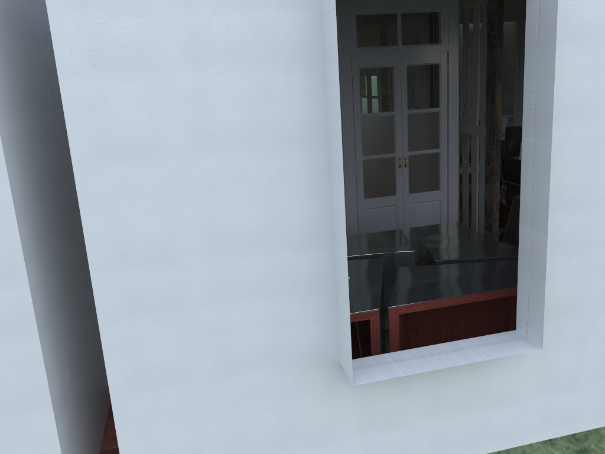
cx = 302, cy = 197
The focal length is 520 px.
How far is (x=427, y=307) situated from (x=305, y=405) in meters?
1.04

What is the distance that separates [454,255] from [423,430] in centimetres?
150

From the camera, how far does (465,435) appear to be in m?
2.76

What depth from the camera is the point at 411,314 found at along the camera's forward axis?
3.74 metres

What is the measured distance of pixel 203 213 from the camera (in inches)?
86.8

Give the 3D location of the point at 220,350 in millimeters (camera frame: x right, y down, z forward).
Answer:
(-368, 685, 2350)

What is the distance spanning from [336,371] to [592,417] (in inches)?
61.8

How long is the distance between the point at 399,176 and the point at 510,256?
189 cm

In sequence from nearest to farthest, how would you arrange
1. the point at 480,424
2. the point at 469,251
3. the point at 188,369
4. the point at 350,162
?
the point at 188,369
the point at 480,424
the point at 469,251
the point at 350,162

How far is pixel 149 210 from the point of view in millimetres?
2151

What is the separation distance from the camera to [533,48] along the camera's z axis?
7.61ft

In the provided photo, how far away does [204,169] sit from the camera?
2168mm

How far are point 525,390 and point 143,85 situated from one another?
2442 millimetres

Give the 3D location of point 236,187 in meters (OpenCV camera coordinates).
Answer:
(-0.28, -0.04, 2.21)

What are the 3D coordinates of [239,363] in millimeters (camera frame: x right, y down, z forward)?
(-287, 754, 2383)

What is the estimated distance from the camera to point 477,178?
578 centimetres

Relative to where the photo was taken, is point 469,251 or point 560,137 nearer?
point 560,137

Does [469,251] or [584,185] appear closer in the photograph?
[584,185]

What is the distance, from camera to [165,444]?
238 cm

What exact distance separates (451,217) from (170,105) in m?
4.26

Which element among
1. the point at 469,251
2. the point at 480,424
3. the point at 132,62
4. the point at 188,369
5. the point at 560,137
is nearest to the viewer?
the point at 132,62

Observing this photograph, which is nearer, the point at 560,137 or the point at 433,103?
the point at 560,137

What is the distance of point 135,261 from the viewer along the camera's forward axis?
7.16 ft
